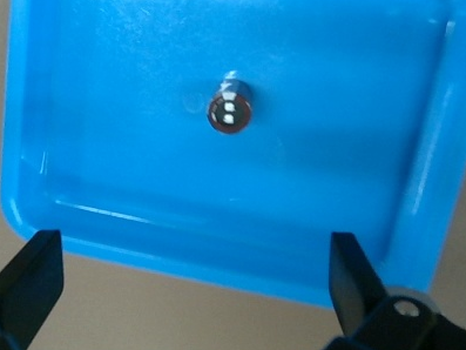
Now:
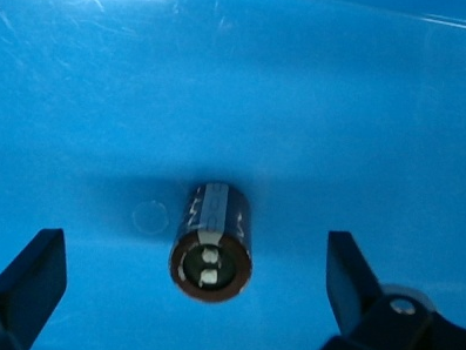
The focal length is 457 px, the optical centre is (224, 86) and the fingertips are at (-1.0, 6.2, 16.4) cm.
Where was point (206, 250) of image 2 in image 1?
[227, 103]
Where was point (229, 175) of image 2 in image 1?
[240, 75]
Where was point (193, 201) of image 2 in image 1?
[219, 87]
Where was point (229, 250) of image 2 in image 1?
[239, 104]
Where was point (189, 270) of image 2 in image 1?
[218, 115]
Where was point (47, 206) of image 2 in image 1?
[134, 97]
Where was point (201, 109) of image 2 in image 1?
[223, 36]
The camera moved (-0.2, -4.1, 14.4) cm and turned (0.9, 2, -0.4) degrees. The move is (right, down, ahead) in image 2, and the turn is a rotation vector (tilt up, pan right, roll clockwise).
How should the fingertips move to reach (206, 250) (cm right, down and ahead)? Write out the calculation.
In image 1: (227, 103)
Lens distortion: small
Without the rotation = (227, 103) rotated by (-0.9, -2, 0.4) degrees = (211, 110)
Disparity in y = 110 - 250 = -140 px
Pixels from centre = 110 - 86 = 24 px
Depth = (focal length × move down - pixels from centre × move ahead) / disparity = (457 × (-4.1) - 24 × 14.4) / (-140) = (-1873.7 - 345.6) / (-140) = -2219.3 / (-140) = 15.9 cm
Right of the camera = (x - centre x) × depth / focal length = (206 - 224) × 15.9 / 457 = -0.6 cm
Down from the camera = (y - centre y) × depth / focal length = (250 - 86) × 15.9 / 457 = 5.7 cm
Offset = (right, down, depth) - fingertips = (-0.6, 5.7, 15.9) - (-1.0, 6.2, 16.4) = (0.4, -0.5, -0.5) cm
Would closing now pinch that exact spot? yes
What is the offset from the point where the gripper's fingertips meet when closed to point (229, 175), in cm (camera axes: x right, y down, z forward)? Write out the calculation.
In image 1: (240, 75)
Lens distortion: small
Without the rotation = (240, 75) rotated by (-0.9, -2, 0.4) degrees = (224, 82)
Disparity in y = 82 - 175 = -93 px
Pixels from centre = 82 - 86 = -4 px
Depth = (focal length × move down - pixels from centre × move ahead) / disparity = (457 × (-4.1) - (-4) × 14.4) / (-93) = (-1873.7 - (-57.6)) / (-93) = -1816.1 / (-93) = 19.5 cm
Right of the camera = (x - centre x) × depth / focal length = (229 - 224) × 19.5 / 457 = 0.2 cm
Down from the camera = (y - centre y) × depth / focal length = (175 - 86) × 19.5 / 457 = 3.8 cm
Offset = (right, down, depth) - fingertips = (0.2, 3.8, 19.5) - (-1.0, 6.2, 16.4) = (1.2, -2.4, 3.1) cm
Would closing now pinch that exact spot? no
